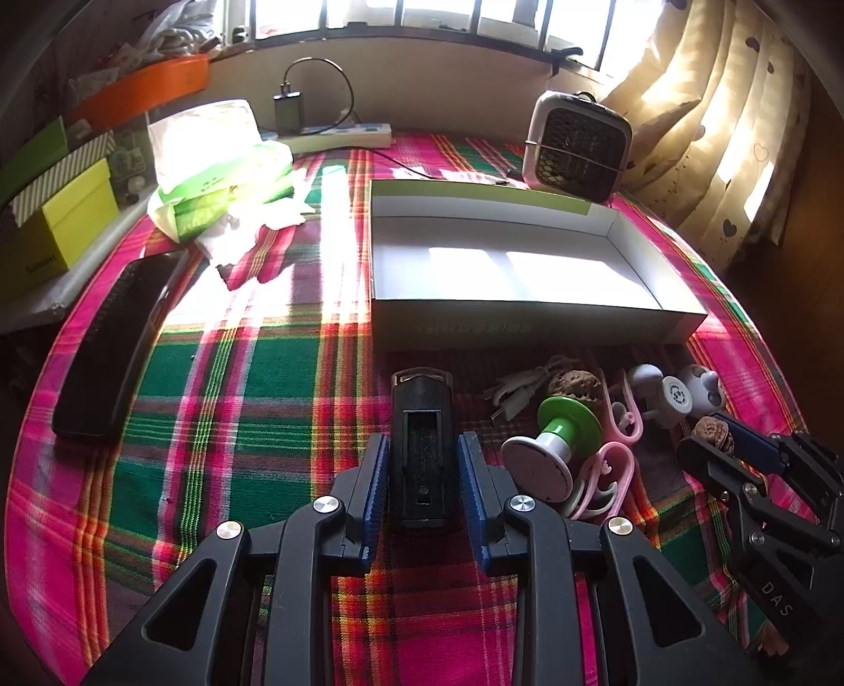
- How far should the jaws open to grab the black clip? Round it.
- Somewhere near 2 cm.
- What's the depth to the black clip? Round it.
- Close to 11 cm.
